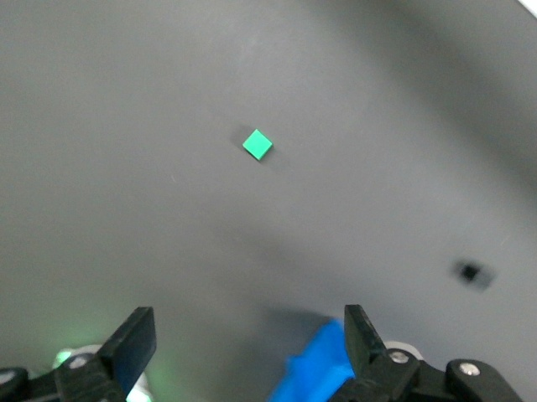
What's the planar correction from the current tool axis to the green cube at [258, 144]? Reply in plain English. The sideways and vertical offset from the gripper's axis to the green cube at [258, 144] is 0.013 m to the left and 0.130 m up.
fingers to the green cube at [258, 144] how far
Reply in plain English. From the end effector fingertips to the green cube at [258, 144] it is 0.428 m.
